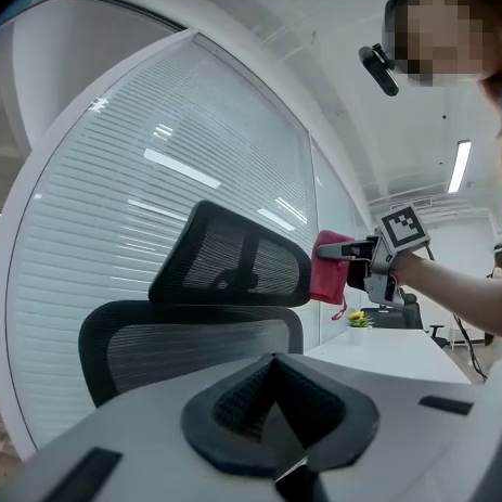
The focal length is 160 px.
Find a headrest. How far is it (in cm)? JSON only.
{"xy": [230, 266], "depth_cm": 28.7}
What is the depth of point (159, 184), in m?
0.336
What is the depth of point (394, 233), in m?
0.209
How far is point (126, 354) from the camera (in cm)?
18.3
